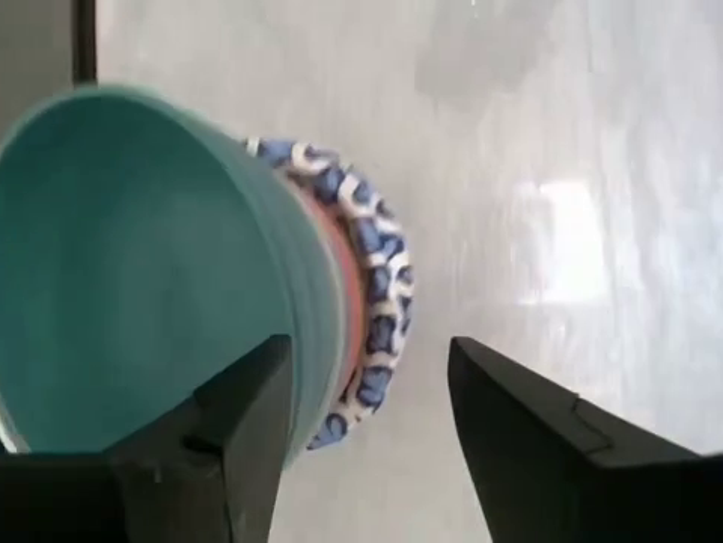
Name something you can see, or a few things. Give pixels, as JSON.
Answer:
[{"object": "teal bowl", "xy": [124, 272]}]

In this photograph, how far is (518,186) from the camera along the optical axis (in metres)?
0.313

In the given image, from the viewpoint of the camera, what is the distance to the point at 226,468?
2.29 inches

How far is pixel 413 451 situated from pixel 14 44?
1.644 meters

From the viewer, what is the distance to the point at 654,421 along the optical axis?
11.80 inches

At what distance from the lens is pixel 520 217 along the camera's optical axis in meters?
0.313

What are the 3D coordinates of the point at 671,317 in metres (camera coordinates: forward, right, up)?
(0.299, 0.182, -0.027)

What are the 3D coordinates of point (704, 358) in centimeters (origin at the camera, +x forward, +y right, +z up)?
(29.6, 19.8, -5.0)

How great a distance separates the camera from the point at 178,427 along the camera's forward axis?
0.063 metres

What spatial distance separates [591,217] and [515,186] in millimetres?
48

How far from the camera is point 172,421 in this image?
2.52 inches

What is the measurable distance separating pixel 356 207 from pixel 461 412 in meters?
0.173

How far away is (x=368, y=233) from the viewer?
0.845ft

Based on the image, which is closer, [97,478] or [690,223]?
[97,478]

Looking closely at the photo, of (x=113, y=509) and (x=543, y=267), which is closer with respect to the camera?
(x=113, y=509)

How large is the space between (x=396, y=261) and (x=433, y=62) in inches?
5.82

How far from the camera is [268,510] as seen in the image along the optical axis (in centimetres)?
8.2

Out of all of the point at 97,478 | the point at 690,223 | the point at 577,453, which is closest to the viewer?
the point at 97,478
